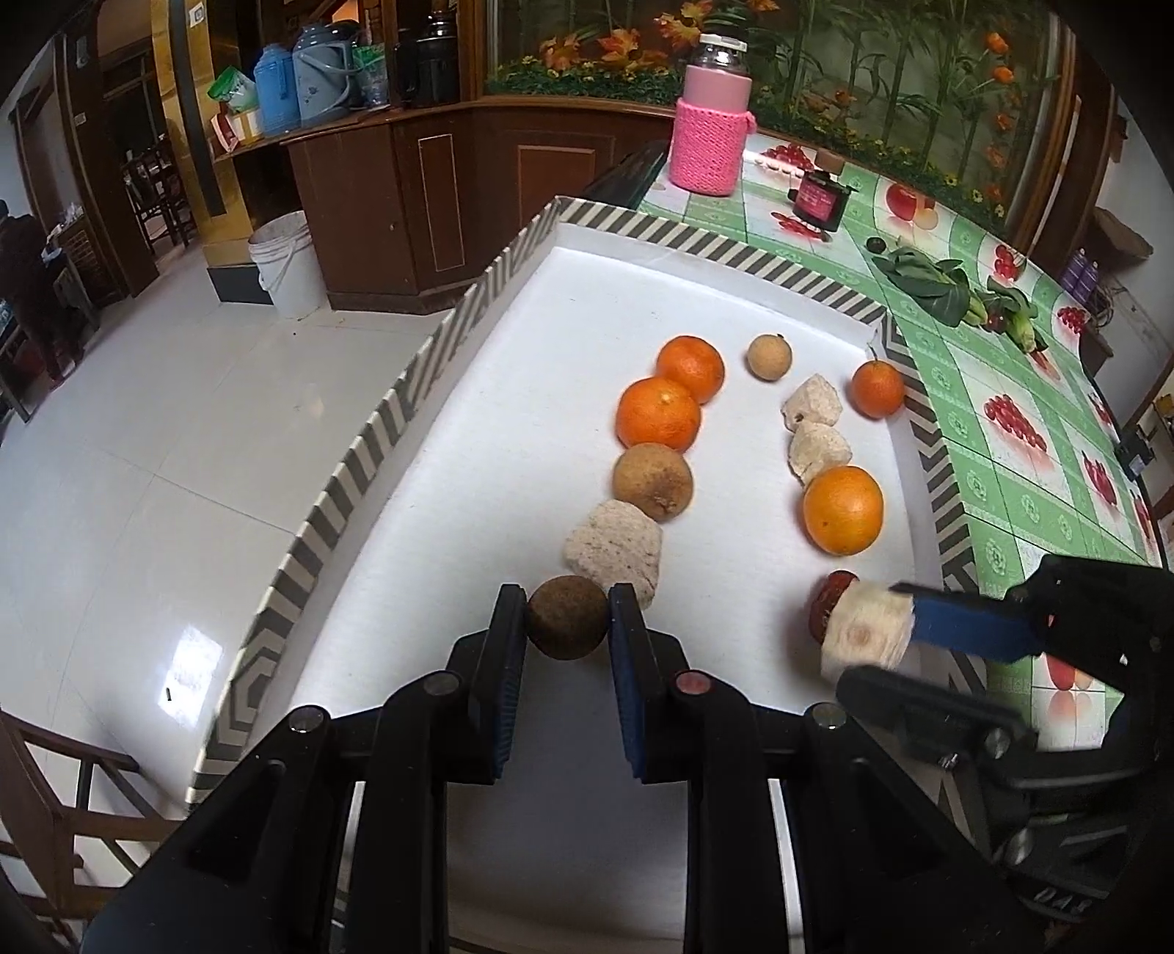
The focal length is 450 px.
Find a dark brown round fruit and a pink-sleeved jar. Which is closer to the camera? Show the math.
Dark brown round fruit: at (568, 616), depth ≈ 11.0 cm
Pink-sleeved jar: at (709, 141), depth ≈ 34.4 cm
Depths: 11.0 < 34.4
Closer: dark brown round fruit
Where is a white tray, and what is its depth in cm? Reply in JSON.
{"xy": [470, 471], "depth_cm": 16.4}
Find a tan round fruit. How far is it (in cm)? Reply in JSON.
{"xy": [769, 357], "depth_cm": 19.9}
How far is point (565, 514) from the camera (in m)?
0.159
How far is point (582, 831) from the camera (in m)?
0.102
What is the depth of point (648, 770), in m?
0.067
